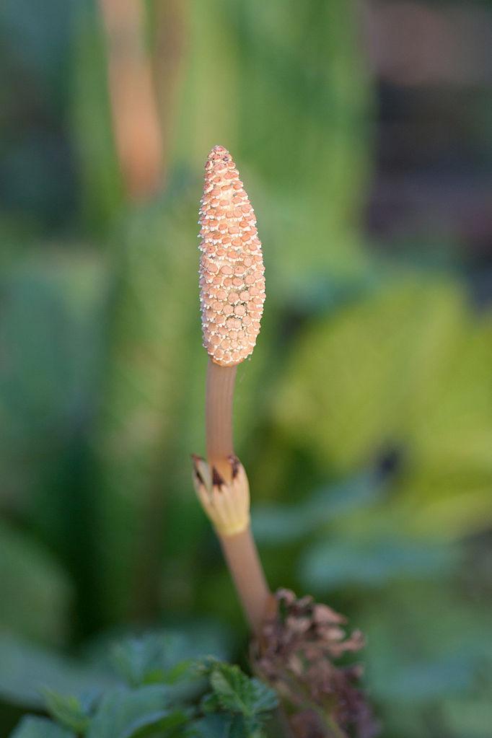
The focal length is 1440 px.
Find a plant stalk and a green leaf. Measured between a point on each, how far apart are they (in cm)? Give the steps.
Plant stalk: pixel (221, 462), depth ≈ 21.1 cm
Green leaf: pixel (240, 691), depth ≈ 20.5 cm
Gap in the image plane ≈ 3.2 cm
Depth gap = 21.1 − 20.5 = 0.6 cm
Distance = √(gap in the image plane² + depth gap²) = √(3.2² + 0.6²) = 3.3 cm
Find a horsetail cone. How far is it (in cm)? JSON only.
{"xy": [229, 264], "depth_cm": 19.5}
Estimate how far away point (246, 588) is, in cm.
21.7
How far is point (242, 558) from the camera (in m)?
0.217
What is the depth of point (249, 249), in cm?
19.5
